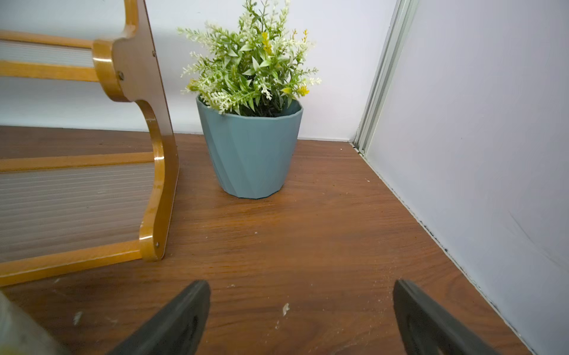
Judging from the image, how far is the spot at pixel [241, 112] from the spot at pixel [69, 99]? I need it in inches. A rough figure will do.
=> It comes to 16 inches.
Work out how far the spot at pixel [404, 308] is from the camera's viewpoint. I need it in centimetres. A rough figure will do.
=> Roughly 9 centimetres from the viewpoint.
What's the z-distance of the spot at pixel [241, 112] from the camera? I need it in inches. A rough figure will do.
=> Somewhere near 9 inches.
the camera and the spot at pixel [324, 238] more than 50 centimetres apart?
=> no
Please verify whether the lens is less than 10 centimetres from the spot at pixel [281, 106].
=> no
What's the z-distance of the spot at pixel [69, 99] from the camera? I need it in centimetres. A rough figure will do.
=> Its depth is about 38 centimetres.
